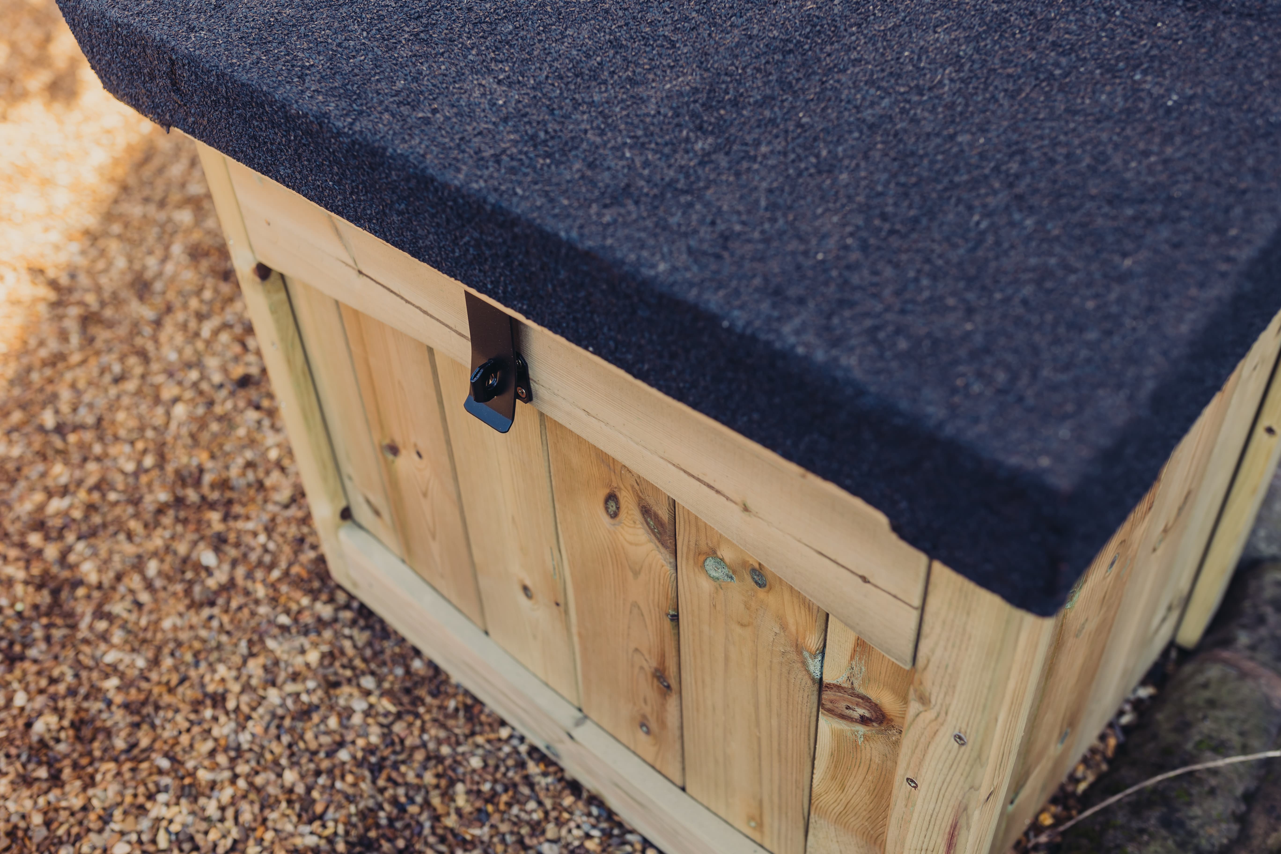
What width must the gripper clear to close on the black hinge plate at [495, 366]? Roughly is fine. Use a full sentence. The physical width of the black hinge plate at [495, 366] comes out to 4 cm.
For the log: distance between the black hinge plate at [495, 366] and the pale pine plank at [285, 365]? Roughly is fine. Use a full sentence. The distance from the black hinge plate at [495, 366] to the pale pine plank at [285, 365] is 40 cm.
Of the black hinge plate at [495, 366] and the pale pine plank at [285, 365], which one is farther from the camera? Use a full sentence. Of the pale pine plank at [285, 365] and the black hinge plate at [495, 366], the one farther from the camera is the pale pine plank.
